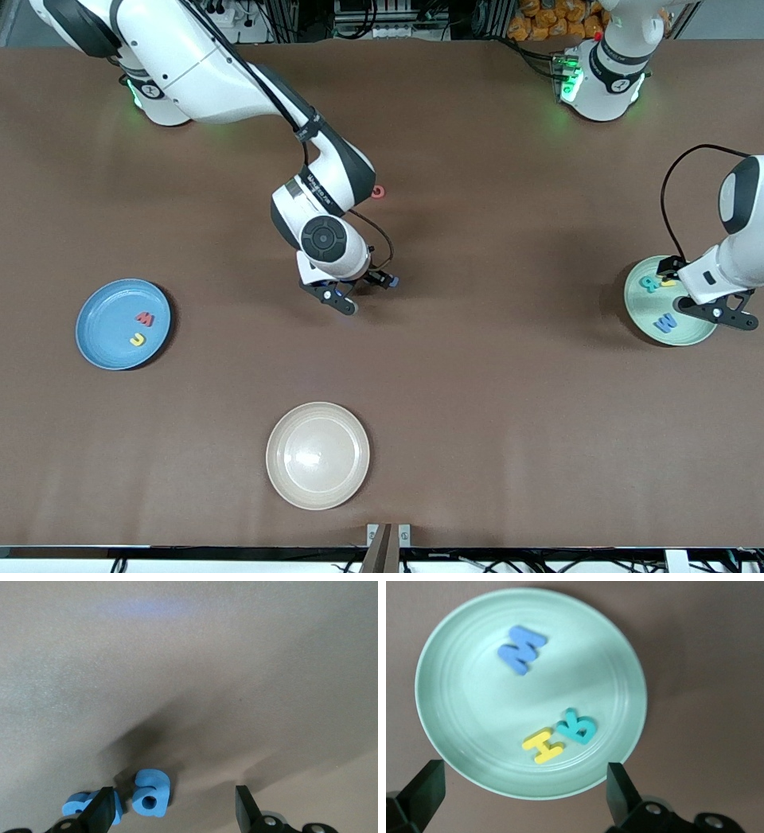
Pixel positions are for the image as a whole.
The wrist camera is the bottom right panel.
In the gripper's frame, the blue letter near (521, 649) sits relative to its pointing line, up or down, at 0.075 m up.
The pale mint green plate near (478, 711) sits 0.119 m from the gripper's fingertips.
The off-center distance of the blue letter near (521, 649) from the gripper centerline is 0.009 m left.
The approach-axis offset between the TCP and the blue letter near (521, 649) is 0.082 m.
